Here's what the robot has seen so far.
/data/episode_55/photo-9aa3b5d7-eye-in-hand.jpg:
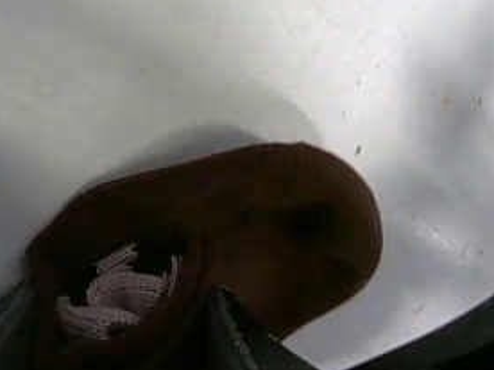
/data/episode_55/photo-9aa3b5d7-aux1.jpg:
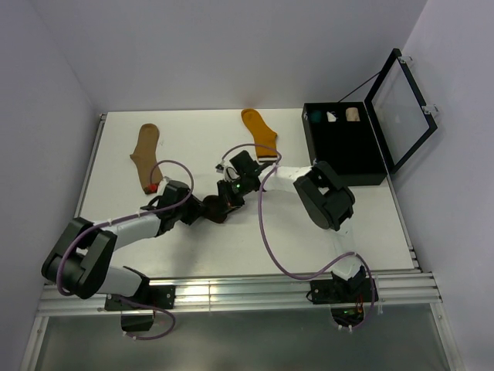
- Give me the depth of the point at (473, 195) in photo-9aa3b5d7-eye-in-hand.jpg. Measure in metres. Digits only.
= 0.279
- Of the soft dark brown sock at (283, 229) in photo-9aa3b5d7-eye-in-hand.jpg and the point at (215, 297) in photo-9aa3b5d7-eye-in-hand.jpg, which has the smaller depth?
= point at (215, 297) in photo-9aa3b5d7-eye-in-hand.jpg
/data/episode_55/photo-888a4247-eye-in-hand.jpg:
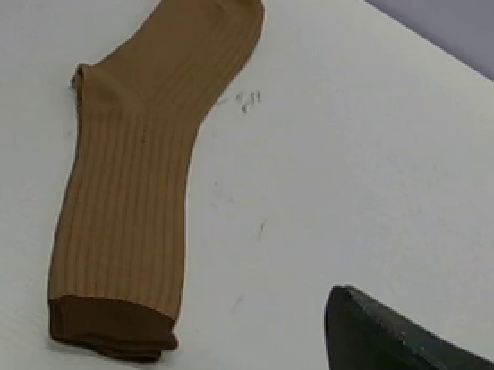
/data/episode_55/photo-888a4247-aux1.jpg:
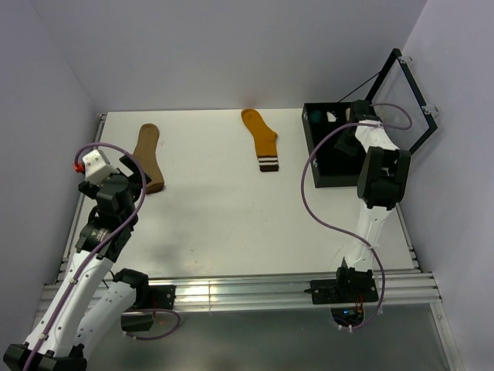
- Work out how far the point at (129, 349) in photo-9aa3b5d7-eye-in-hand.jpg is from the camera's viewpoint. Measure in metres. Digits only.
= 0.134
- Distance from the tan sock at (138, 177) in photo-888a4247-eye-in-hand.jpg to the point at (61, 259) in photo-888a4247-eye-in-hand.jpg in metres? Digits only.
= 0.077
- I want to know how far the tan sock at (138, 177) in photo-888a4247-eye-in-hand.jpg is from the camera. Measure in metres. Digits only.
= 0.444
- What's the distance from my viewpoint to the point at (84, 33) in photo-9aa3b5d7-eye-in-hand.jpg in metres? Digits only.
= 0.131
